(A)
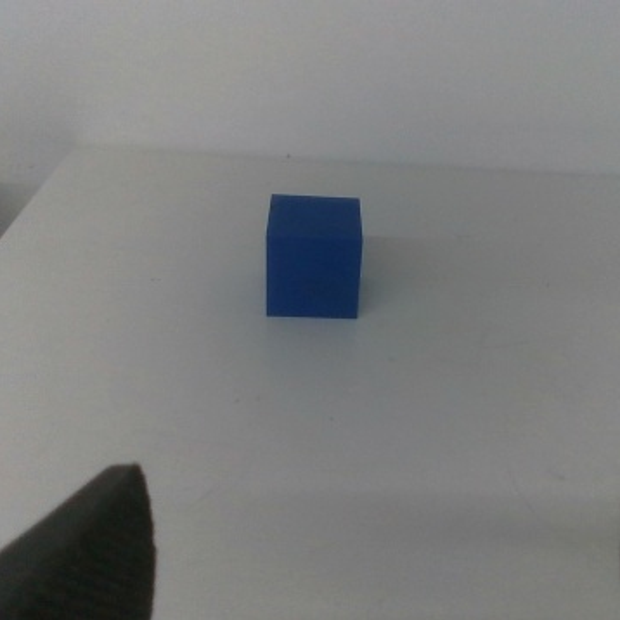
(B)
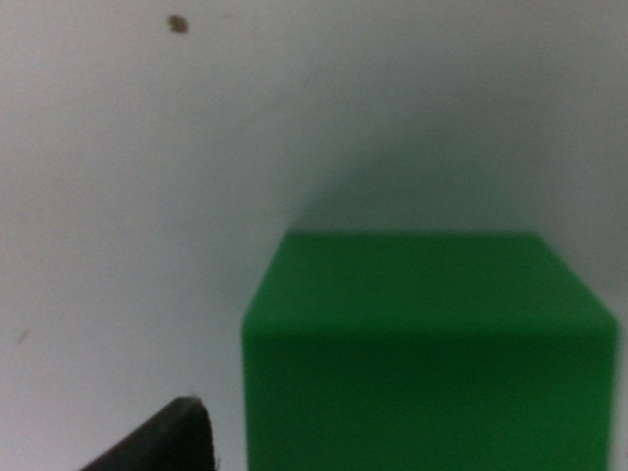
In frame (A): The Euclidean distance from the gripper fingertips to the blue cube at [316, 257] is 30.2 cm.
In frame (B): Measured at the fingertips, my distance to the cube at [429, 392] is 1.7 cm.
